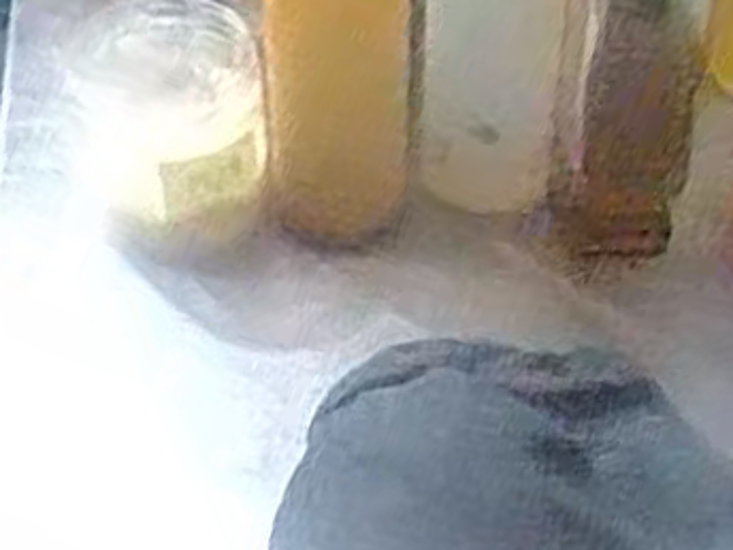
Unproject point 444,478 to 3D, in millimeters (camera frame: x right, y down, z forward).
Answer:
(29, 75, 534)

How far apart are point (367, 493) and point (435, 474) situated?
0.087ft

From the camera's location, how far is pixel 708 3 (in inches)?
27.05

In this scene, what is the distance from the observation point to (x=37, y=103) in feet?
2.307

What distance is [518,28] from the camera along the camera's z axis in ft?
2.118

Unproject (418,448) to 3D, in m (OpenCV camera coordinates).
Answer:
(0.019, 0.065, 0.539)

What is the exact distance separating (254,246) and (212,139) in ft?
0.233

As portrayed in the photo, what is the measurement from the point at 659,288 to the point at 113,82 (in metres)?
0.269

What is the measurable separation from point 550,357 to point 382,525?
98mm

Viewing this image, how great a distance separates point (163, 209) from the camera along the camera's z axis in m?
0.658

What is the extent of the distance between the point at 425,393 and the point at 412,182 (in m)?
0.172

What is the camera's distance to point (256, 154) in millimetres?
629

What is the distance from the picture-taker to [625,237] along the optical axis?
25.90 inches

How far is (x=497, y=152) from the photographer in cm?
67.0

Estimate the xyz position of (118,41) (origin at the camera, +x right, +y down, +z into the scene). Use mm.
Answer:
(-116, -109, 697)

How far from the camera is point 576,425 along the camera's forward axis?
54.8cm

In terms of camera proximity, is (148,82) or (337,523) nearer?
(337,523)

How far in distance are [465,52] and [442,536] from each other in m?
0.237

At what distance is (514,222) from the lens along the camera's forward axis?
67.1cm

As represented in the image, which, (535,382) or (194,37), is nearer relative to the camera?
(535,382)
